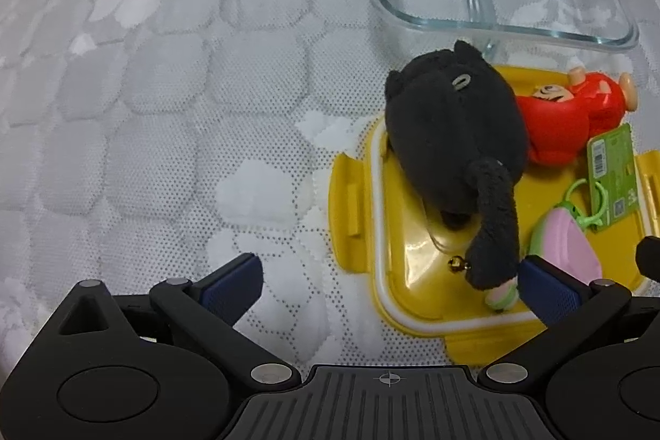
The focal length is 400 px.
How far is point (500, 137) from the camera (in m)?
0.175
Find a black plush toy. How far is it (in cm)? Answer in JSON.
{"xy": [452, 138], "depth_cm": 17.5}
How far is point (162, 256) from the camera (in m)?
0.203
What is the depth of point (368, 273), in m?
0.210
